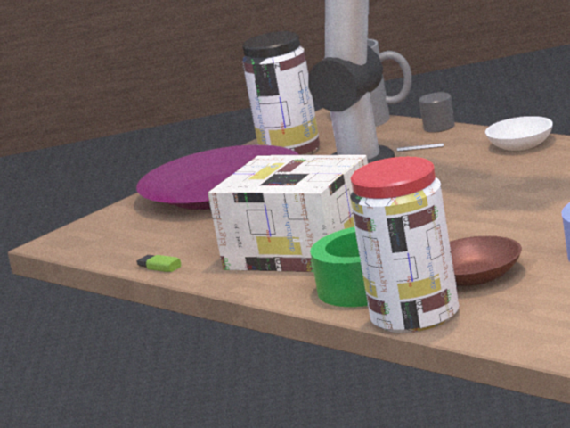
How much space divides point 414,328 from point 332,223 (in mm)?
228

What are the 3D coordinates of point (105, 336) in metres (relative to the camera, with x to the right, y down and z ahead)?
(-0.394, 0.269, 4.447)

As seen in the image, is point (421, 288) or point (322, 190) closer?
point (421, 288)

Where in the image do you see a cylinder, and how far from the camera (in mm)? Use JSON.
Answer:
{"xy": [436, 112], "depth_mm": 2535}

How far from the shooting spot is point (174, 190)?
2487mm

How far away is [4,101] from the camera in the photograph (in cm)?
587.9

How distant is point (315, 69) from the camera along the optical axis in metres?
2.339

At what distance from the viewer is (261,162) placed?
2.247m

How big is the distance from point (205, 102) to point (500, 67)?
0.873 m

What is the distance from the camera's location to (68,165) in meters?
5.731

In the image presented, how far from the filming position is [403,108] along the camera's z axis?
5.697 m

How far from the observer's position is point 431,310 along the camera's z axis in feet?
6.384

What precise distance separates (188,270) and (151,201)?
269 millimetres

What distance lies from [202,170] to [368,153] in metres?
0.255

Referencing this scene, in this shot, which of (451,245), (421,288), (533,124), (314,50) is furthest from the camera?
(314,50)

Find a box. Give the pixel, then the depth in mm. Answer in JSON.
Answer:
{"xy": [281, 209], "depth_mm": 2144}

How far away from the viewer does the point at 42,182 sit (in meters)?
5.619

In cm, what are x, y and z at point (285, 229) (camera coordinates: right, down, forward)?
(0.0, 1.7, 215.1)
